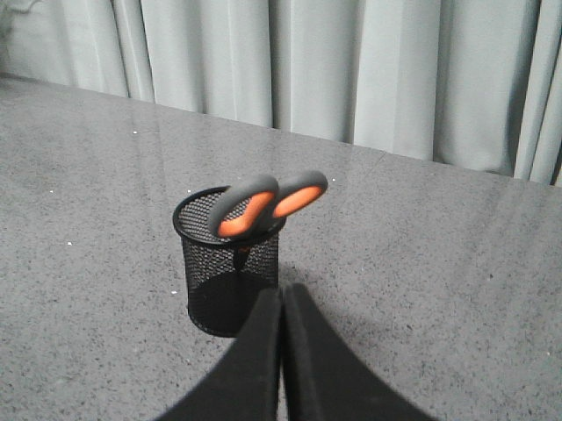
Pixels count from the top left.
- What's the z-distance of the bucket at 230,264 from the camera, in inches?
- It's about 12.9 in away.
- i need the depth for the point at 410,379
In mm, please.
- It's 322 mm away.
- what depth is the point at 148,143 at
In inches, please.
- Depth: 27.8 in.
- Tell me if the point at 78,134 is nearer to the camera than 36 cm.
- no
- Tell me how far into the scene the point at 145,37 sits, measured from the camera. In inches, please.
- I'd estimate 33.5 in.
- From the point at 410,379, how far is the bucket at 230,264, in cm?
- My estimate is 15.9 cm.
